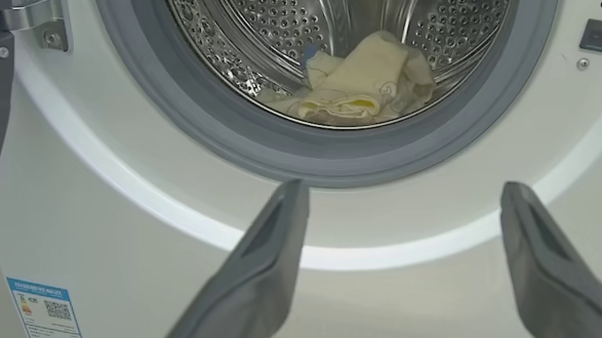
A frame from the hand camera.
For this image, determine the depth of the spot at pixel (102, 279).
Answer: 51.7 cm.
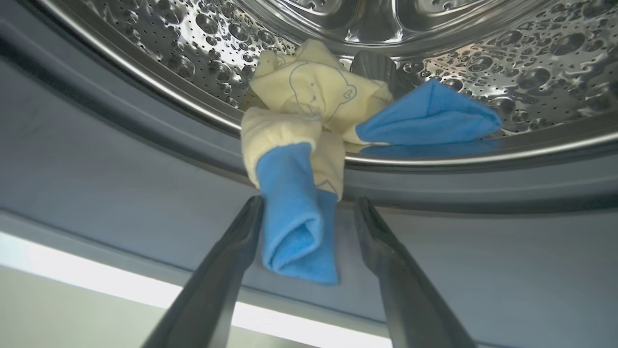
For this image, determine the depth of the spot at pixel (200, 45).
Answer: 25.4 cm.
